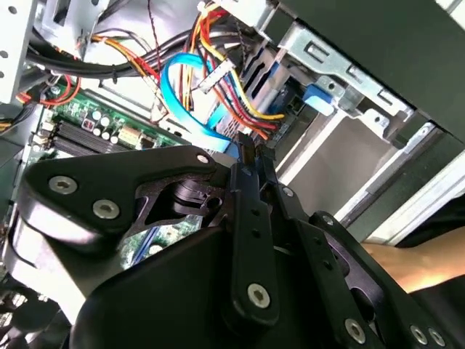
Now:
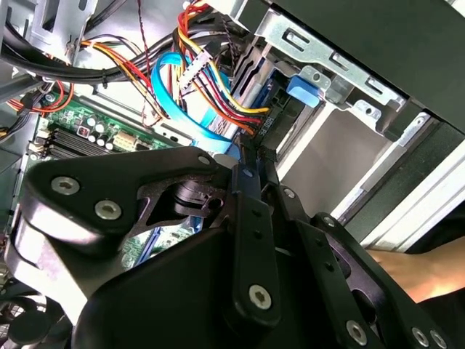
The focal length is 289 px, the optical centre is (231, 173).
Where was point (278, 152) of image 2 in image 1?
[289, 155]
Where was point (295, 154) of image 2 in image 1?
[305, 157]
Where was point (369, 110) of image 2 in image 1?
[378, 118]
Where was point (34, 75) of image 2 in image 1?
[43, 69]
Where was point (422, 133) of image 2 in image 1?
[426, 142]
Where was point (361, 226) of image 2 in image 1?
[364, 226]
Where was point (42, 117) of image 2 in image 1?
[47, 109]
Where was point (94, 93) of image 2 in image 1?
[99, 86]
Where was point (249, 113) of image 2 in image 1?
[265, 119]
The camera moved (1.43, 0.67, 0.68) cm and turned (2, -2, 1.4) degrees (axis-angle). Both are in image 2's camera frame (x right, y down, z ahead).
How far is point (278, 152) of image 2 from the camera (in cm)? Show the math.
Same point in image 1: (289, 155)
Lens distortion: small
Without the rotation = (289, 155) rotated by (-2, 2, -1.4) degrees = (299, 163)
Disparity in x = 299 − 278 = 21 px
Pixels from centre = 299 − 231 = 68 px
Depth = (focal length × move right − pixels from centre × move ahead) / disparity = (289 × 1.43 − 68 × 0.68) / 21 = (413.27 − 46.24) / 21 = 367.03 / 21 = 17.5 cm
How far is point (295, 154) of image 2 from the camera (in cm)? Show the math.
Same point in image 1: (305, 157)
Lens distortion: small
Without the rotation = (305, 157) rotated by (-2, 2, -1.4) degrees = (315, 165)
Disparity in x = 315 − 295 = 20 px
Pixels from centre = 315 − 231 = 84 px
Depth = (focal length × move right − pixels from centre × move ahead) / disparity = (289 × 1.43 − 84 × 0.68) / 20 = (413.27 − 57.12) / 20 = 356.15 / 20 = 17.8 cm
